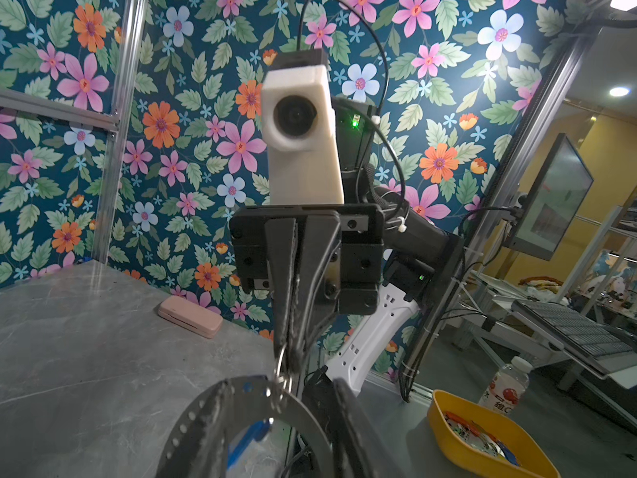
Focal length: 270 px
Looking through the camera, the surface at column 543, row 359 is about 68.7 cm away.
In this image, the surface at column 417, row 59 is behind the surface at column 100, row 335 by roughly 14.3 cm.
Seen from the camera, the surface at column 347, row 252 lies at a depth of 18.3 cm.
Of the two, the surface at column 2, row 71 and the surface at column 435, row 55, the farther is the surface at column 435, row 55.
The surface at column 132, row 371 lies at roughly 48.5 cm from the camera.
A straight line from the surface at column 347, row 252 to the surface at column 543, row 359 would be 74.7 cm long.
